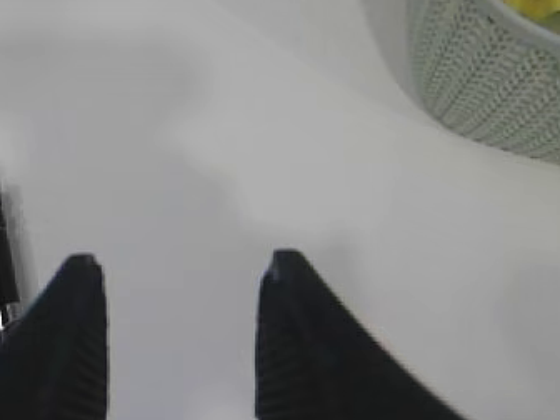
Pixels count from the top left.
> What's the z-distance of the surface at 455,355 from the camera? Answer in a sentence.
The distance from the camera to the surface at 455,355 is 0.281 m.
> How far back from the lens is the surface at 487,312? Answer in a sentence.
Measured from the camera, the surface at 487,312 is 0.287 m away.
> Camera-to-surface at 224,90 range? Answer in a sentence.
The depth of the surface at 224,90 is 0.302 m.
> Tell me how far into the scene the surface at 550,49 sits, measured from the camera. Answer in a sentence.
In camera coordinates, the surface at 550,49 has a depth of 0.222 m.
> Tell me how far into the scene the surface at 490,77 sits, measured from the camera. Answer in a sentence.
The surface at 490,77 lies at roughly 0.250 m from the camera.
> Tell me how far into the scene the surface at 234,277 sits, measured from the camera. Answer in a sentence.
The camera is separated from the surface at 234,277 by 0.280 m.
